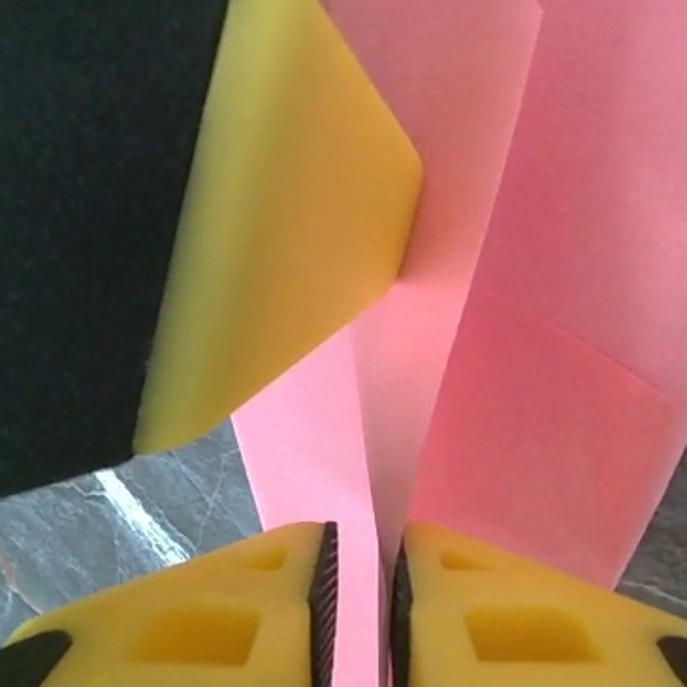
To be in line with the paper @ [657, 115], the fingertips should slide 1.4in right.
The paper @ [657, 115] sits 3.4in from the camera.
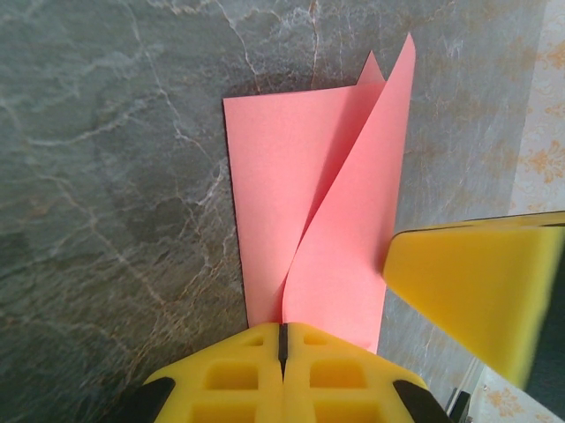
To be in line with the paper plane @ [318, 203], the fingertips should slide 0.4in right.
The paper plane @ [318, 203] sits 3.8in from the camera.
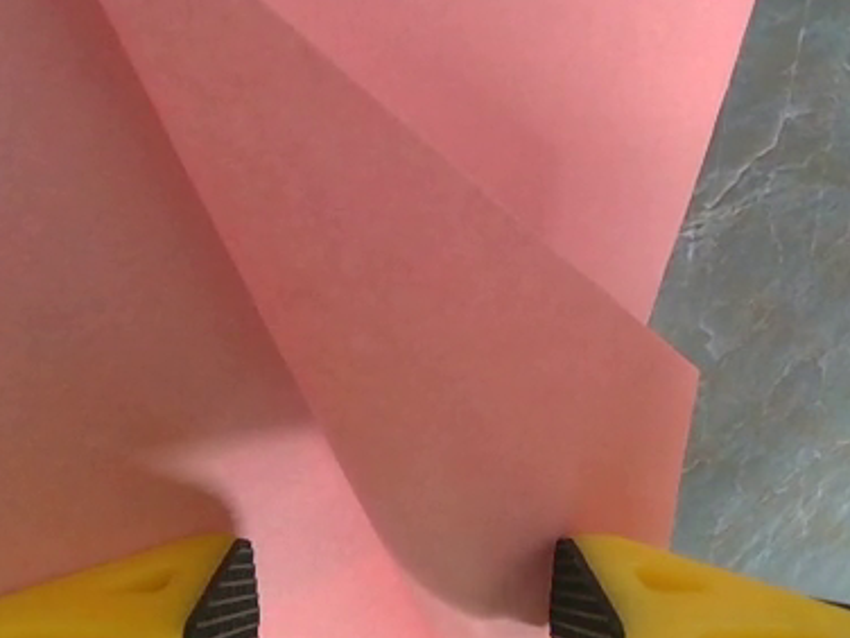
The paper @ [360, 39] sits 3.0in from the camera.
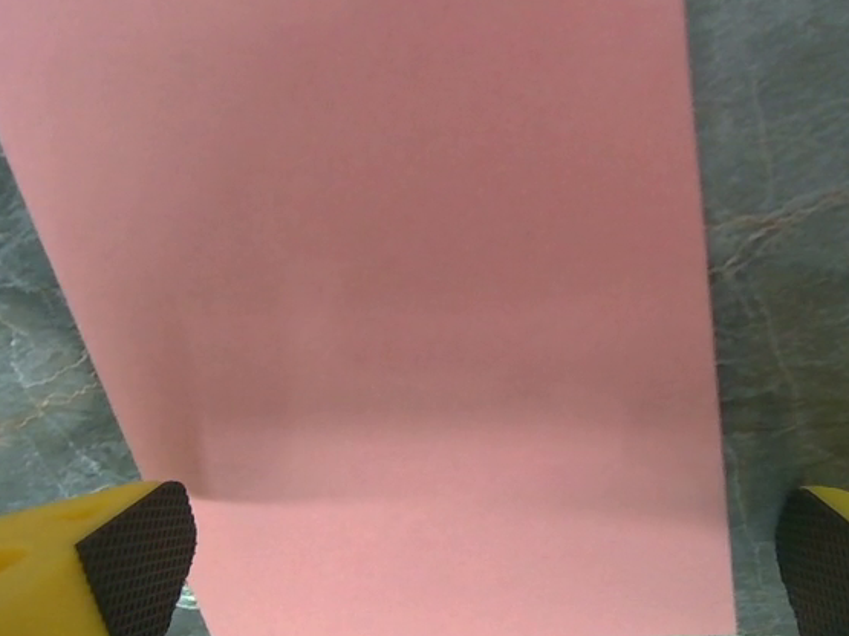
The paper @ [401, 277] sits 3.5in from the camera.
